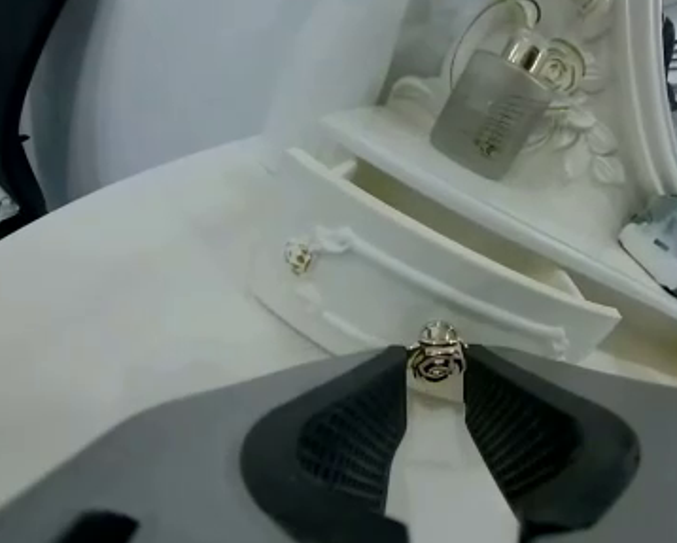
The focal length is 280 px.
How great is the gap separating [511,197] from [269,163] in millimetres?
217

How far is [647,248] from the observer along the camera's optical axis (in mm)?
155

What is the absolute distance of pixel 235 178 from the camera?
248 millimetres

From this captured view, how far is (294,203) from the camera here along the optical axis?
0.12 meters

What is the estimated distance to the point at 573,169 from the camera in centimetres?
19.7

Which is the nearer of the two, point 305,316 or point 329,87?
point 305,316

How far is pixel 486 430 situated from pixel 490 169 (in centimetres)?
15.8

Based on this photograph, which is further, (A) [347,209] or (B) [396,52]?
(B) [396,52]

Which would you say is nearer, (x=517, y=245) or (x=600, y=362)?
(x=517, y=245)

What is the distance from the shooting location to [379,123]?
17.8 centimetres

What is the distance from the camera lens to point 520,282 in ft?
0.32

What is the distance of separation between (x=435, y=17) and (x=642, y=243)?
11.87 inches

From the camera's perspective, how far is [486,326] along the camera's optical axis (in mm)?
111

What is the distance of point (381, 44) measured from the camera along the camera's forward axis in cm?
20.1

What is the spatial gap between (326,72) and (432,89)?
9.6cm

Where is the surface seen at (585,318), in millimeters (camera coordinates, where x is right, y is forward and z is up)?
(106, 97, -27)

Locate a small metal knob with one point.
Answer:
[433, 360]

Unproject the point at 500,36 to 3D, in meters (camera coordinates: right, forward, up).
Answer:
(0.122, 0.157, 0.193)
